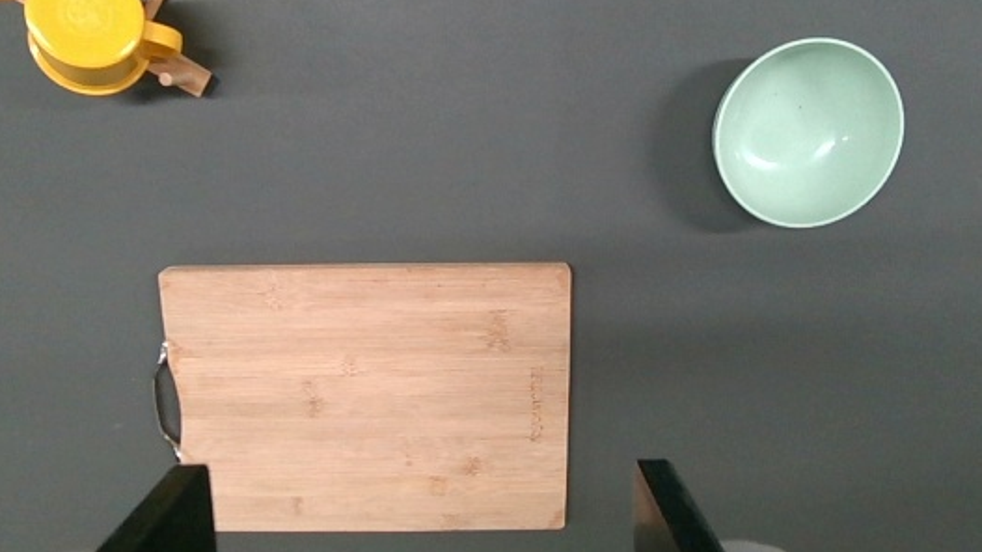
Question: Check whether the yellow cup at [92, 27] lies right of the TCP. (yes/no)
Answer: No

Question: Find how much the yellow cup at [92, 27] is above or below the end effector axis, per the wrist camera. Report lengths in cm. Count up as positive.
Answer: 16.6

